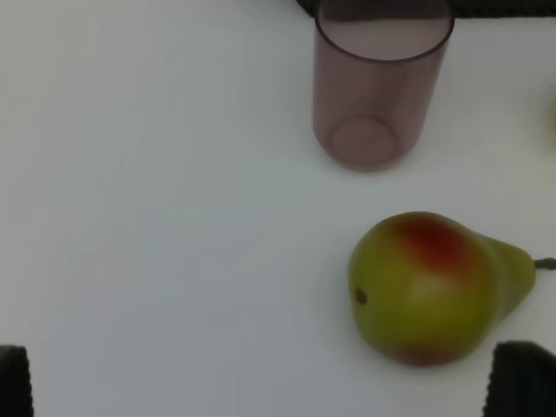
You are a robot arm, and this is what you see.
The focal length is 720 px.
The real-world width of the pear is close to 2.4 inches.
Measured from the camera, the pear is 10.8 inches away.
